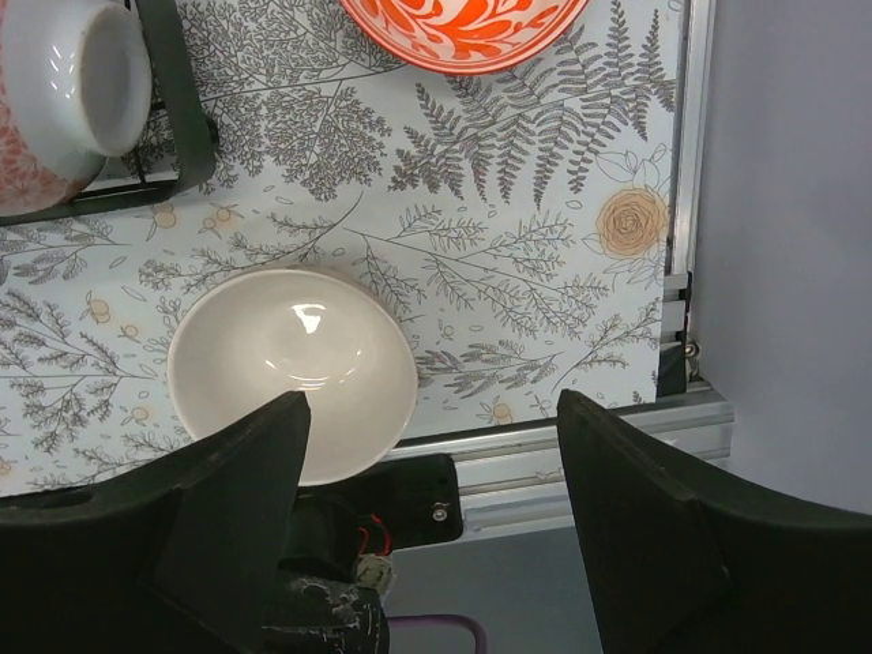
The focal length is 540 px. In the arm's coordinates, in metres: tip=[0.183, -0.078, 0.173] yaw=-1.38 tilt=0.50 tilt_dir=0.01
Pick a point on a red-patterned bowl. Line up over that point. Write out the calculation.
Red-patterned bowl: at (458, 37)
Where the gripper would land: (407, 259)
Gap right in the image ~ 0.023 m
Gap up in the image ~ 0.108 m
Image right, in the arm's axes = (cos(yaw), sin(yaw)) = (cos(-1.38), sin(-1.38)) = (0.190, -0.982)
Image up, in the arm's axes = (-sin(yaw), cos(yaw)) = (0.982, 0.190)
Move = gap right * image right + gap up * image up = 0.023 * (0.190, -0.982) + 0.108 * (0.982, 0.190) = (0.110, -0.002) m
Goal = tip + move = (0.183, -0.078) + (0.110, -0.002) = (0.293, -0.080) m
Distance to move = sqrt(0.110**2 + (-0.002)**2) = 0.110 m
Lined up already (within 0.02 m)? 0.110 >= 0.02, so no
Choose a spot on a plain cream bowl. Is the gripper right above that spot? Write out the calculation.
Plain cream bowl: at (270, 333)
Where the gripper would land: (407, 259)
Gap right in the image ~ -0.080 m
Gap up in the image ~ -0.041 m
Image right, in the arm's axes = (cos(yaw), sin(yaw)) = (cos(-1.38), sin(-1.38)) = (0.190, -0.982)
Image up, in the arm's axes = (-sin(yaw), cos(yaw)) = (0.982, 0.190)
Move = gap right * image right + gap up * image up = -0.080 * (0.190, -0.982) + (-0.041) * (0.982, 0.190) = (-0.055, 0.071) m
Goal = tip + move = (0.183, -0.078) + (-0.055, 0.071) = (0.128, -0.007) m
Distance to move = sqrt((-0.055)**2 + 0.071**2) = 0.090 m
Lined up (within 0.02 m)? 0.090 >= 0.02, so no
